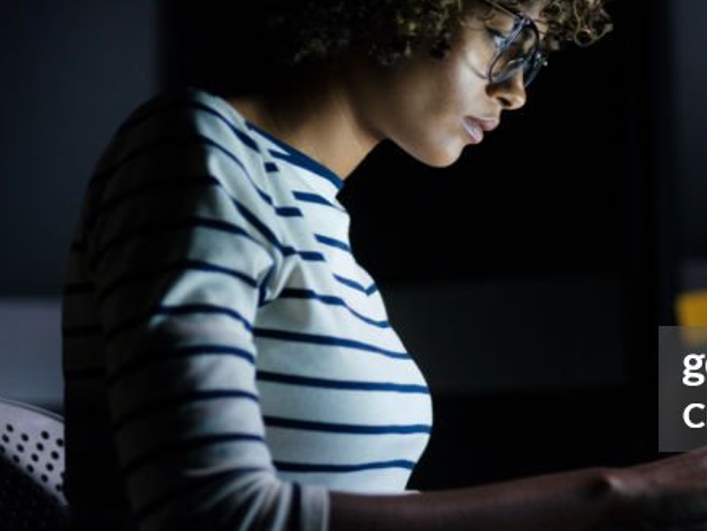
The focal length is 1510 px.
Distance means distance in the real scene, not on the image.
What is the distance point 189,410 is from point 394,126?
1.74ft

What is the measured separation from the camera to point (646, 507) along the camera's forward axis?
3.24 feet

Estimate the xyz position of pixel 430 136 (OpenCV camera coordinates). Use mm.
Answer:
(74, -125, 1463)

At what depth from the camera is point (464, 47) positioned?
1.42 meters

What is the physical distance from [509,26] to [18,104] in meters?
2.17

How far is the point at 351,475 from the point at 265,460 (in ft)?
0.73

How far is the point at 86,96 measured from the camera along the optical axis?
348cm

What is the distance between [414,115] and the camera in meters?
1.44

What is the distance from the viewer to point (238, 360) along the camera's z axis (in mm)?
1016

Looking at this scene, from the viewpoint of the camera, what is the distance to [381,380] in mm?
1243

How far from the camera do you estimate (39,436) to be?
148 centimetres

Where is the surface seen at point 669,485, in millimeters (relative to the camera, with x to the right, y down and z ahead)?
(208, 145, 992)

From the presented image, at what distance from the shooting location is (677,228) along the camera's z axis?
9.40 ft

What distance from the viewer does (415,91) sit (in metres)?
1.42

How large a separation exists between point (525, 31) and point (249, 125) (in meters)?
0.33

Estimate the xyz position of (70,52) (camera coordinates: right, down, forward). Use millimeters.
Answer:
(-638, -484, 3473)

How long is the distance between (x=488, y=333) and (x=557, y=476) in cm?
209
